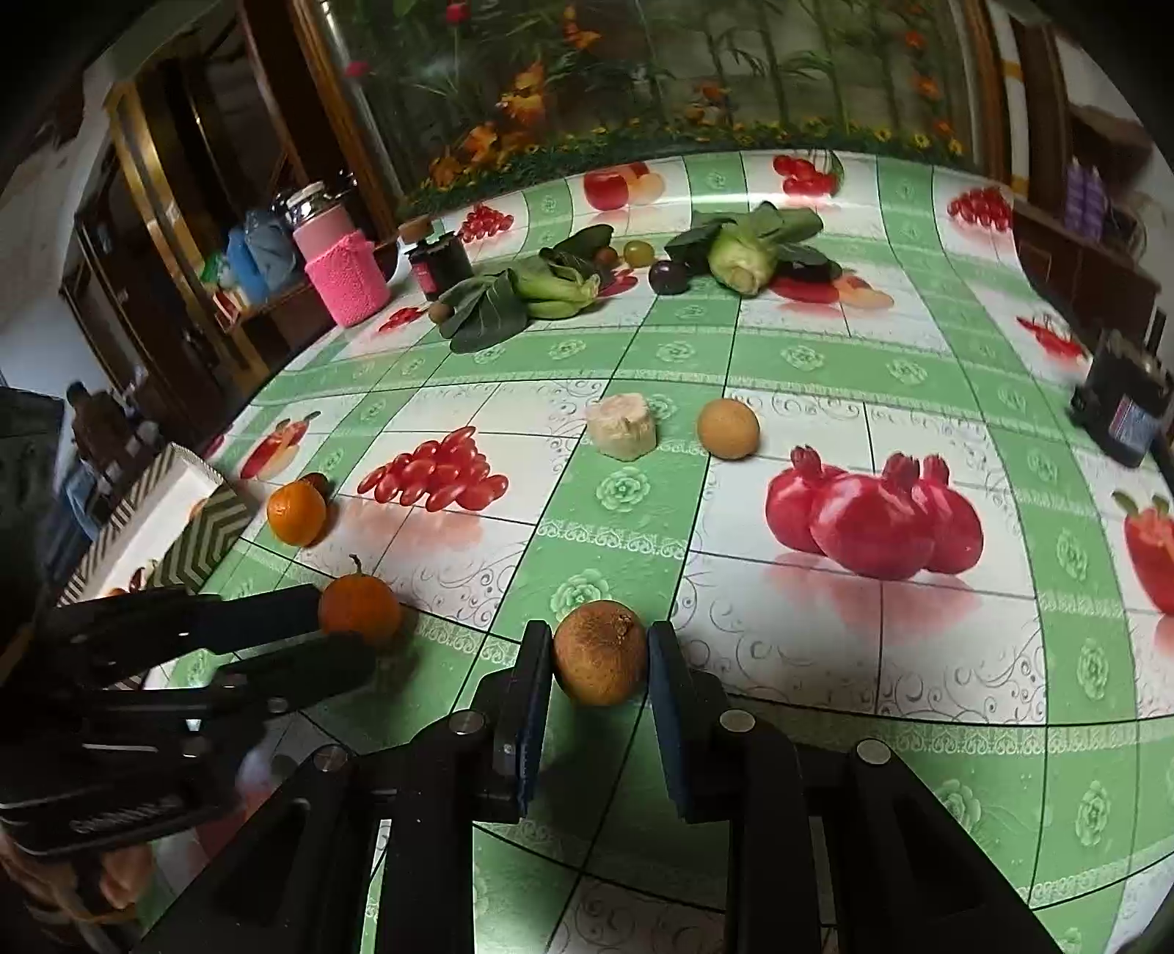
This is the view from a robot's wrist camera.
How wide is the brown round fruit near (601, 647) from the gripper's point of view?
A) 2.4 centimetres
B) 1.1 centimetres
A) 2.4 centimetres
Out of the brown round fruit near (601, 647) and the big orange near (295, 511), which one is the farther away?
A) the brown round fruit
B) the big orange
B) the big orange
